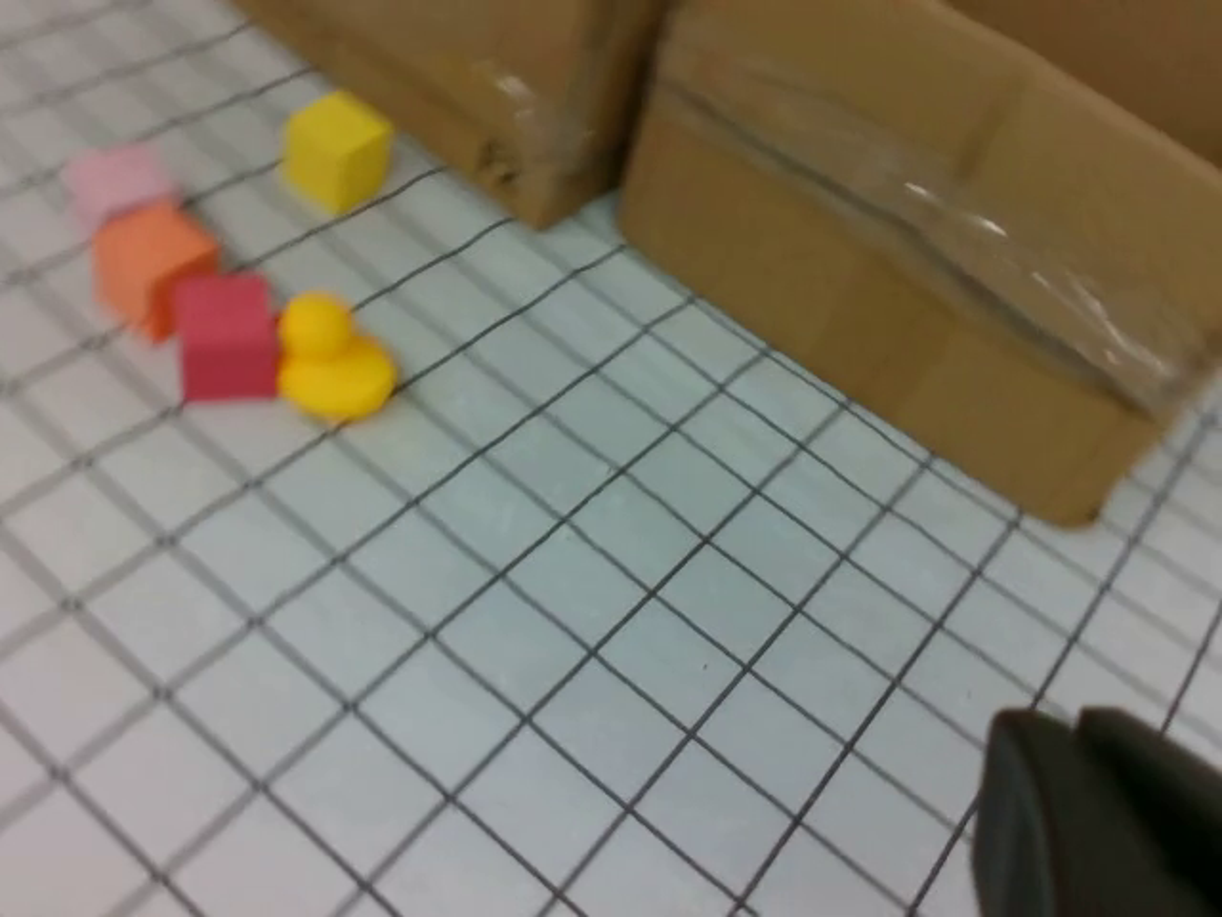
> i wonder if the yellow duck at [337, 373] is wider than 0.03 m
yes
> Distance of the yellow duck at [337, 373] from the lens? A rough figure will do. Reply in plain English.
Depth: 0.47 m.
